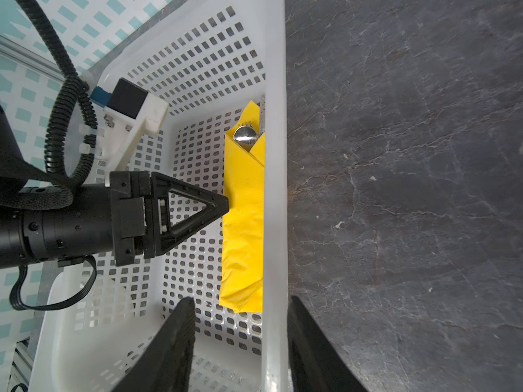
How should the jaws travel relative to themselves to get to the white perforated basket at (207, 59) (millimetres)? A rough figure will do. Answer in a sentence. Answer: It needs 32mm left, 97mm up and 209mm forward.
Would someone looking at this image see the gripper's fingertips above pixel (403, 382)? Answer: Yes.
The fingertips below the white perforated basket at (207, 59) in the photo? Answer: Yes.
